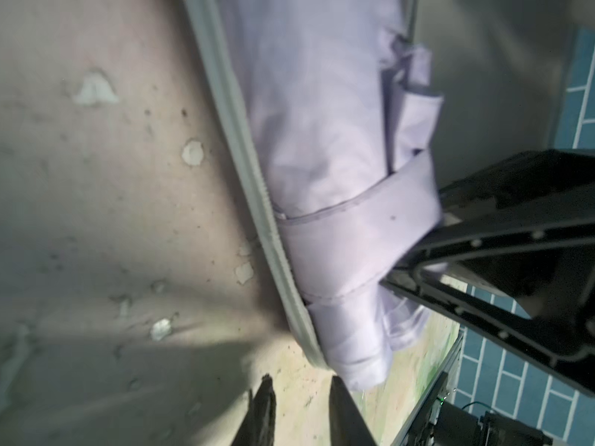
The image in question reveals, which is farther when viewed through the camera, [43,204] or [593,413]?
[593,413]

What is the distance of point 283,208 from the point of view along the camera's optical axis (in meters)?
0.071

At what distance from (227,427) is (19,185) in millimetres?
92

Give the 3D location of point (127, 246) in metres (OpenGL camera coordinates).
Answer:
(-0.042, -0.006, -0.062)

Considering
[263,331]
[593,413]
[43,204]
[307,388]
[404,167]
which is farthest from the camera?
[593,413]

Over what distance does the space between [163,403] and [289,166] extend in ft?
0.240

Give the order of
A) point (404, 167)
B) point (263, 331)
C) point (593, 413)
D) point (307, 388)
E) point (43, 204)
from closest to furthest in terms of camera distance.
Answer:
point (43, 204)
point (404, 167)
point (263, 331)
point (307, 388)
point (593, 413)

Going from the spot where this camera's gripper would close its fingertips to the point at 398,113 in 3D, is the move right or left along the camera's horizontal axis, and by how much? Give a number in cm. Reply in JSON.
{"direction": "right", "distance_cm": 2.5}

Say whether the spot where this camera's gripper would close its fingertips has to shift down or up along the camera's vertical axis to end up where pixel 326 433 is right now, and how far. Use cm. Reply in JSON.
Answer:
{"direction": "down", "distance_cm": 6.7}

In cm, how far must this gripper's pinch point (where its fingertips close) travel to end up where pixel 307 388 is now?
4.2

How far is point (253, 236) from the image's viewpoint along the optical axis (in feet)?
0.289

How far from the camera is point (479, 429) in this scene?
34.3 centimetres

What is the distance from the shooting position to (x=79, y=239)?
0.056 m

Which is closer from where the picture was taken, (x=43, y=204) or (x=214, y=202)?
(x=43, y=204)

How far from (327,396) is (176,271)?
12.2 cm

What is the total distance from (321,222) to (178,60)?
0.052m

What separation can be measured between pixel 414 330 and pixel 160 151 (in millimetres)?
121

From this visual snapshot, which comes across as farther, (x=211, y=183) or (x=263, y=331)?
(x=263, y=331)

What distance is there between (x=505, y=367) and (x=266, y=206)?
0.773m

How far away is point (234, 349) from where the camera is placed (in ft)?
0.289

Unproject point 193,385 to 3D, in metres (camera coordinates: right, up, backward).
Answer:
(-0.033, -0.049, -0.077)

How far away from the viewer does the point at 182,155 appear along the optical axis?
0.068 m

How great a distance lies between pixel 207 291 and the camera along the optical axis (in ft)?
0.254

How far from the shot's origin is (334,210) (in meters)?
0.066

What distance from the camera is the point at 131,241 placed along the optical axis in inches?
2.46

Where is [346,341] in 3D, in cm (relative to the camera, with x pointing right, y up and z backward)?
(1.7, -3.9, -8.5)

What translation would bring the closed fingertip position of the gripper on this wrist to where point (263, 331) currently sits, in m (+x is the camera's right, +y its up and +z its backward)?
(-0.015, 0.016, -0.006)
